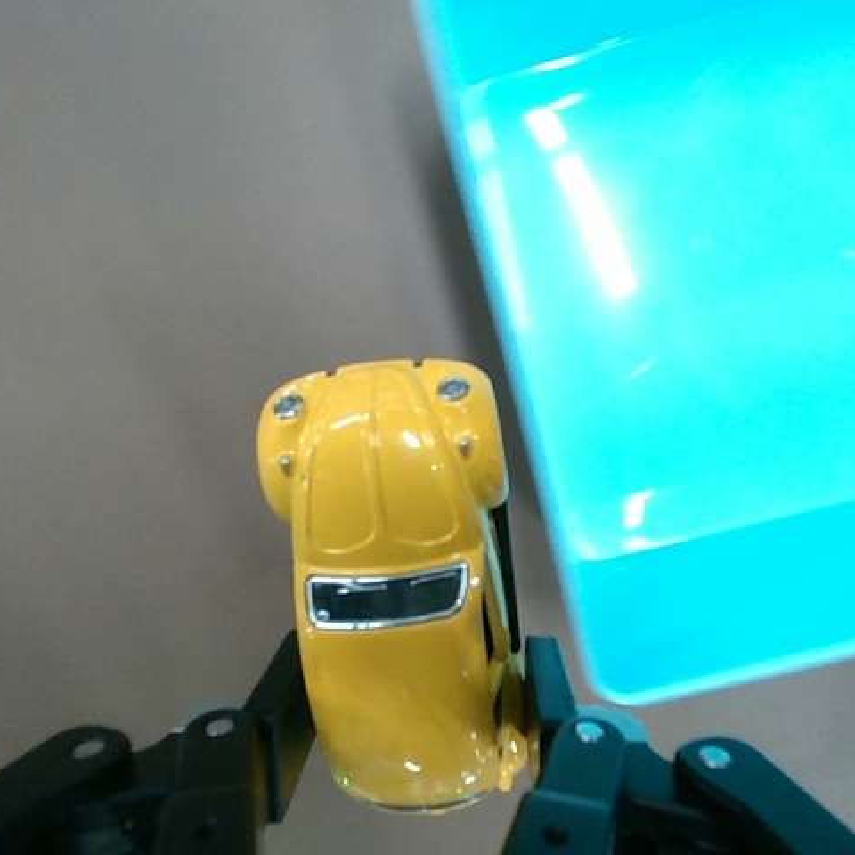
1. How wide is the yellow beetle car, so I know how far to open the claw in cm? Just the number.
3.9
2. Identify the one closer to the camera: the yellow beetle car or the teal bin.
yellow beetle car
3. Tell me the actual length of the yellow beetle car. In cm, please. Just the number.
8.8
